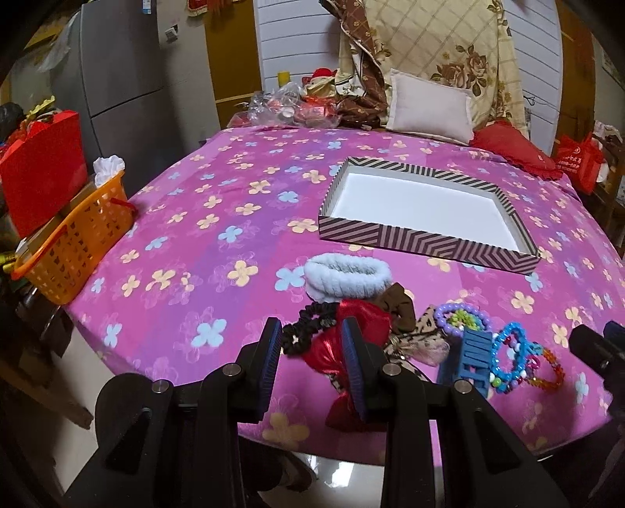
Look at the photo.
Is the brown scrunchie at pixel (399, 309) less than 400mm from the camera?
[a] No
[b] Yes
[b]
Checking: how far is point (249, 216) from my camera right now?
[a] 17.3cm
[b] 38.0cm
[b]
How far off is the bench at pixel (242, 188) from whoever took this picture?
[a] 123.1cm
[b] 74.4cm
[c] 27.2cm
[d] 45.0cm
[d]
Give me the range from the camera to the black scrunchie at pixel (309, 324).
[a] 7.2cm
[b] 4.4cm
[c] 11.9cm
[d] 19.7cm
[d]
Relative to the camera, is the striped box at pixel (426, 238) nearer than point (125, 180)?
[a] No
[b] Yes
[b]
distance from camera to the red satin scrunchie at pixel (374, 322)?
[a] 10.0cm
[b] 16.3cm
[b]
